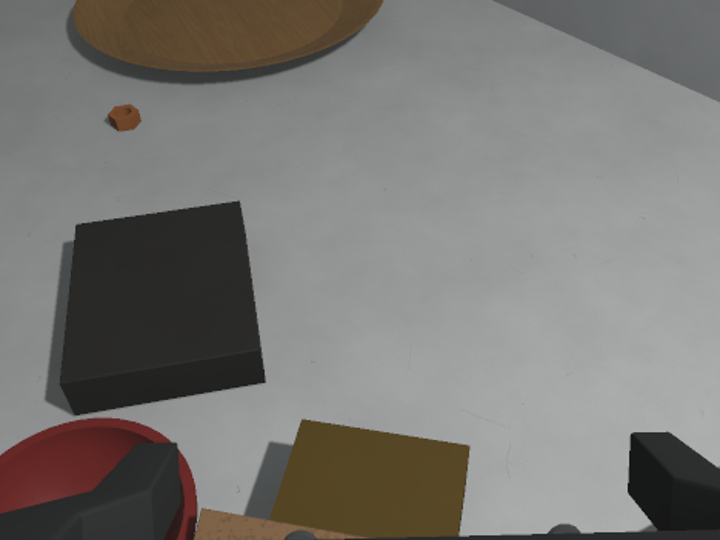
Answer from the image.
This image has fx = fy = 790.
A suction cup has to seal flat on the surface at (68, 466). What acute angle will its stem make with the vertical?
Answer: 59°.
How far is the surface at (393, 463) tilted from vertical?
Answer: 90°.
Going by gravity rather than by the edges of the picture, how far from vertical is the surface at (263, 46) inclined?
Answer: 90°.
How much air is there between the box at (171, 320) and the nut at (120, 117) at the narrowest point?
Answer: 5.3 inches.
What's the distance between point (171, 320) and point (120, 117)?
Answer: 9.1 inches.
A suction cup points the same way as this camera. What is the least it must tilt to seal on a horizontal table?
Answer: 46°.
